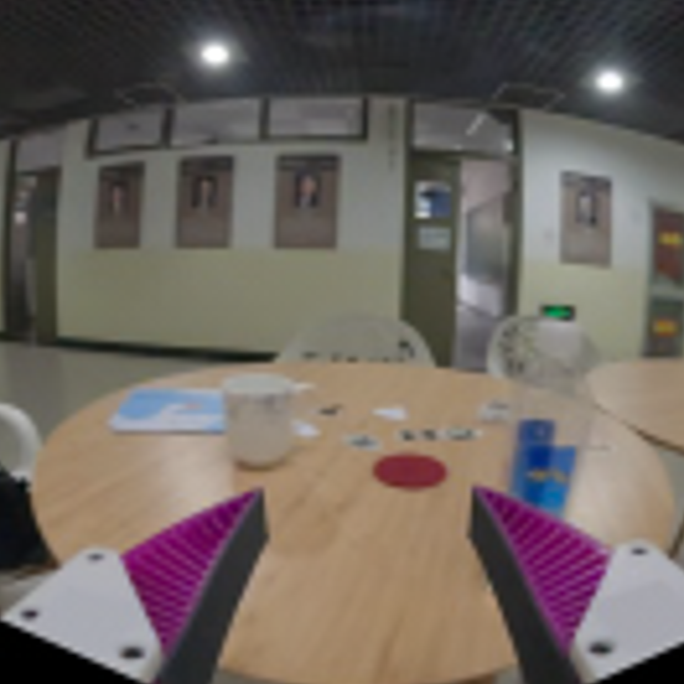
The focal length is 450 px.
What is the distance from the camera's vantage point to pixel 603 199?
11.896ft

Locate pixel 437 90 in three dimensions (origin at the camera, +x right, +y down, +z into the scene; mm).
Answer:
(771, -2076, 3284)

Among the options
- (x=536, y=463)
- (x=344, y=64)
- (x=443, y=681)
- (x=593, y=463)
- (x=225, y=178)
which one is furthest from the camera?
(x=225, y=178)

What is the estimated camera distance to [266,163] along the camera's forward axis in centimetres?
375.3

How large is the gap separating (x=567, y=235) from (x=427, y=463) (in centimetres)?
388.3

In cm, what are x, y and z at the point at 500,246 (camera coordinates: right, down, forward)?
(143.8, -87.3, 391.0)

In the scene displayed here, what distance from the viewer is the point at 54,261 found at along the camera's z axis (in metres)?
3.894

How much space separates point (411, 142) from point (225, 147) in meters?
1.672

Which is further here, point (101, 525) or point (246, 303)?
point (246, 303)

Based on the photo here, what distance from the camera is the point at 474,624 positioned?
26.1cm

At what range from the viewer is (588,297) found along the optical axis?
3796 millimetres

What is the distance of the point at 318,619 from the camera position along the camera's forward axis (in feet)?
0.894

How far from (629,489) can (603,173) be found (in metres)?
4.199

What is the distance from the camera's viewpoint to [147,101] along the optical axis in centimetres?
333.9

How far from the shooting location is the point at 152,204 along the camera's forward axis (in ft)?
12.500

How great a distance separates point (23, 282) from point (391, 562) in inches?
198.81

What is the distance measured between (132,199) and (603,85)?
13.823 feet

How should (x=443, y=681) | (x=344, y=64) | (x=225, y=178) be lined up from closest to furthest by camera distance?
(x=443, y=681) → (x=344, y=64) → (x=225, y=178)

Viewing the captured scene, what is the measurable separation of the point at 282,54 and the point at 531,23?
171.9cm

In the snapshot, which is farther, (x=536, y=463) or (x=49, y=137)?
(x=49, y=137)

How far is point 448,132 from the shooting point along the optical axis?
145.52 inches

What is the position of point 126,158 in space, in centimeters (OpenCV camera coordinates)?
(-208.2, -172.4, 372.7)

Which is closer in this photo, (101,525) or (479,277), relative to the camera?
(101,525)
